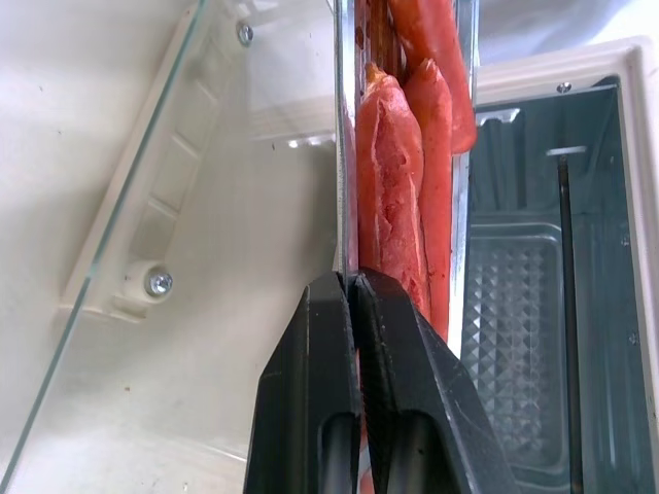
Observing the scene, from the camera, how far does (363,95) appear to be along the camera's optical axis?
10.8 centimetres

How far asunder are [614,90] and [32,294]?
293 millimetres

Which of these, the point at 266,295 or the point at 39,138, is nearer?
the point at 39,138

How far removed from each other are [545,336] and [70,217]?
34.8cm

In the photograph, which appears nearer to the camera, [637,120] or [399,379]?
[399,379]

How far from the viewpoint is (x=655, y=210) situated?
0.610 feet

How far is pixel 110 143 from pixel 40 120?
0.025 m

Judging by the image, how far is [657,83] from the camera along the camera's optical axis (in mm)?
202

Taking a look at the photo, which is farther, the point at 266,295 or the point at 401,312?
the point at 266,295

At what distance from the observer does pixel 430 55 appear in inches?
4.81

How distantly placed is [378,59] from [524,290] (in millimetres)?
301

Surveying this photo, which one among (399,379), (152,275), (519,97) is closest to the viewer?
(399,379)

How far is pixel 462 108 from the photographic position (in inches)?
5.10

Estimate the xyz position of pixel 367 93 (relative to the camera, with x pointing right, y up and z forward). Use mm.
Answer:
(11, 41, 108)

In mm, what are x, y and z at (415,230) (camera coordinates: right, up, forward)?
(23, 4, 103)

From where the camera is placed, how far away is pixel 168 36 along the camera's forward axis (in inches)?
6.99

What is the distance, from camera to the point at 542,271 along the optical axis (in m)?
0.351

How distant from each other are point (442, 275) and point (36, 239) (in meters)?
0.132

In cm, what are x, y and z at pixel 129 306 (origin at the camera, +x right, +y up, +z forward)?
(-7.7, -2.3, 15.9)

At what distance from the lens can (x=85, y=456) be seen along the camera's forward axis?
0.144 m

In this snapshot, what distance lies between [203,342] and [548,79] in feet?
0.813

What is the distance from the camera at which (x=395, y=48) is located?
125mm

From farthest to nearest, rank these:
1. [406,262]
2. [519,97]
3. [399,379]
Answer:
[519,97] → [406,262] → [399,379]
